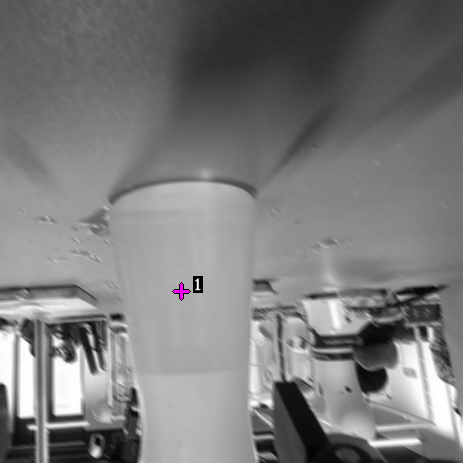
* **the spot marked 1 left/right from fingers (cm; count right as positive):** 1.5
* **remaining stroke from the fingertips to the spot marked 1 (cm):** 2.3
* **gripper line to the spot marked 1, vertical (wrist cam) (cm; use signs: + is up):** 3.0
